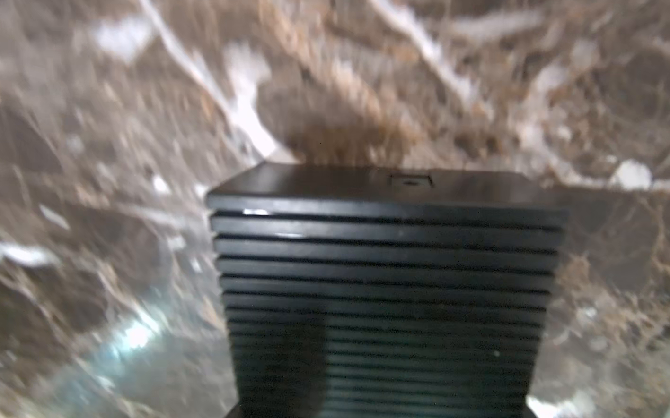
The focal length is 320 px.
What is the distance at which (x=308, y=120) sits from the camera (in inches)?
3.21

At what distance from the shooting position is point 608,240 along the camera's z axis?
7.6 centimetres

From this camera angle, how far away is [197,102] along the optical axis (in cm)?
8.5

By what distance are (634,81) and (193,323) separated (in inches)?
5.26

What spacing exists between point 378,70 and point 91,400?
0.457ft

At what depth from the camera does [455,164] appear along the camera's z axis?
7.8cm

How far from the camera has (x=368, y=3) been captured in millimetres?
73

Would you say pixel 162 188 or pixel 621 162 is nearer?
pixel 621 162

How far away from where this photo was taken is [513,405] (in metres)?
0.062

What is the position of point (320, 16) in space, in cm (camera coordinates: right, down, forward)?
(-0.3, -4.1, 7.5)

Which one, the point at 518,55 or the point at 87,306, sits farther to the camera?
the point at 87,306

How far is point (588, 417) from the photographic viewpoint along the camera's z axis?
0.091 metres

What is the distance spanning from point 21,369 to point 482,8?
0.568ft

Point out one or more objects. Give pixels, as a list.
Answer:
- ribbed switch (386, 277)

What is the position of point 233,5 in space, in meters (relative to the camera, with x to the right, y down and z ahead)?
(-0.022, -0.043, 0.078)

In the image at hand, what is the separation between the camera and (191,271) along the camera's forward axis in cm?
9.9

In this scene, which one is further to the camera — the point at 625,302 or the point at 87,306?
the point at 87,306

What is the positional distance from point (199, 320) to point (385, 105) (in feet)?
0.268
